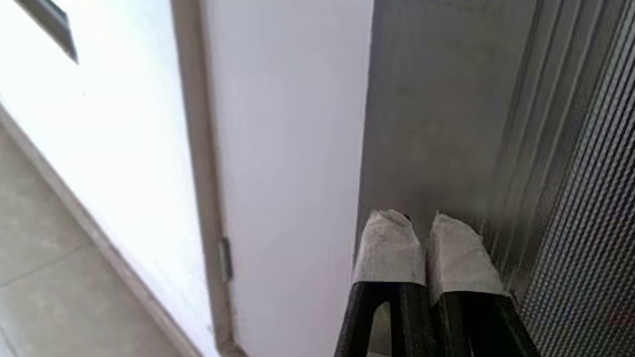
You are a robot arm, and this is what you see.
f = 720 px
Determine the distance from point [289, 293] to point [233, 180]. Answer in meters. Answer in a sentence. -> The distance separating point [289, 293] and point [233, 180] is roughly 0.18 m.
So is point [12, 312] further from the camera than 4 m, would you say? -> no
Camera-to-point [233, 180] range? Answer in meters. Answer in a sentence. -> Looking through the camera, point [233, 180] is about 1.09 m away.
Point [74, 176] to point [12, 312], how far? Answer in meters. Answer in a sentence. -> From point [74, 176] to point [12, 312] it is 0.35 m.
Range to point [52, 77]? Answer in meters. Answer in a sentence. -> The estimated depth of point [52, 77] from the camera is 1.57 m.
